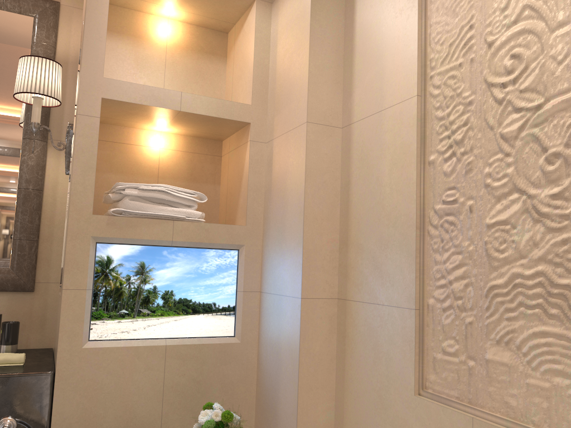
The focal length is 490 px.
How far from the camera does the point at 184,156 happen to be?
237 centimetres

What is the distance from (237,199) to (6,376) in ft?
3.56

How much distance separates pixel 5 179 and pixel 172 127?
2.42 ft

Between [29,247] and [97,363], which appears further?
[29,247]

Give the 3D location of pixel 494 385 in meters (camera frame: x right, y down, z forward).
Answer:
(0.50, 0.41, 1.19)

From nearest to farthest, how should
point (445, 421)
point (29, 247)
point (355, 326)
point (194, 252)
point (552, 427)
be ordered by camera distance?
point (552, 427)
point (445, 421)
point (355, 326)
point (194, 252)
point (29, 247)

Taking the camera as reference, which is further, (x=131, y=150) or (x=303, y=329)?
(x=131, y=150)

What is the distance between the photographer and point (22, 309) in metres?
2.12

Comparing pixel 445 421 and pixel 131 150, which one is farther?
pixel 131 150

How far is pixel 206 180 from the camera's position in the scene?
94.7 inches

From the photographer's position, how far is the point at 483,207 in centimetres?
127

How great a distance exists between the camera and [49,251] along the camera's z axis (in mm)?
2191

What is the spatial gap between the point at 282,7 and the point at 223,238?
3.32 feet

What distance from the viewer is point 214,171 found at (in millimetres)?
2428

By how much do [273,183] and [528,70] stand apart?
42.9 inches

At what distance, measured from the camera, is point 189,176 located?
237 centimetres

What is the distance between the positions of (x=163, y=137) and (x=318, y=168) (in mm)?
887

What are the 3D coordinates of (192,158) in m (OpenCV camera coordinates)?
(-0.45, -0.27, 2.38)

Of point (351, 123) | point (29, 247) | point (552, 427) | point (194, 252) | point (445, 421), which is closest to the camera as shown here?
point (552, 427)

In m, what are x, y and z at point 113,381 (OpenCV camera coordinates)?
(-0.63, 0.61, 1.80)

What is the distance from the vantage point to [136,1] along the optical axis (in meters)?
2.24

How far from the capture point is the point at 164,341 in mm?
1902

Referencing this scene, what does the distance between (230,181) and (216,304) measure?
60 centimetres
